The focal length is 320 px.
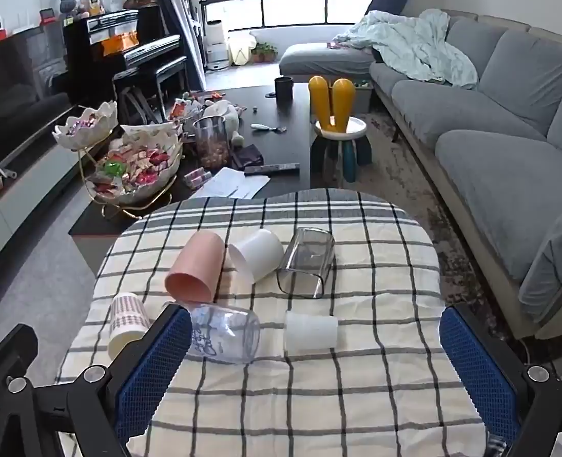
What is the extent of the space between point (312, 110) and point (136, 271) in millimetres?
1167

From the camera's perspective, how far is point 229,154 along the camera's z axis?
94.5cm

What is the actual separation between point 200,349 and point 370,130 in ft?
6.455

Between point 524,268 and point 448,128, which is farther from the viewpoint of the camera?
point 448,128

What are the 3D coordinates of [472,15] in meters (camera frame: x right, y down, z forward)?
(1.529, -1.764, 1.802)

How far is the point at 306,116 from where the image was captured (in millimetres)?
1239

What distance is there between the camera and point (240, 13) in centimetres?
389.9

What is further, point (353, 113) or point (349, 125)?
point (353, 113)

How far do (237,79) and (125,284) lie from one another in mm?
3634

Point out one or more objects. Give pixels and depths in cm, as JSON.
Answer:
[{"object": "frosted cup", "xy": [311, 331], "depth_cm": 36.1}]

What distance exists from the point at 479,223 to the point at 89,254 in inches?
45.27

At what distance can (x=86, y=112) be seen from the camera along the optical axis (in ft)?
2.437

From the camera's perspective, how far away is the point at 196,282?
42.3cm

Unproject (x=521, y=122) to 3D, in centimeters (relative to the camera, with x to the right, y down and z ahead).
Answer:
(112.3, -49.9, 111.5)

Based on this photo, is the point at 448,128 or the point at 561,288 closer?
the point at 561,288

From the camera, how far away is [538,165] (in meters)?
0.796

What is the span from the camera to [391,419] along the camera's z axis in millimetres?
294

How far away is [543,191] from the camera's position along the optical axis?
68.0 cm
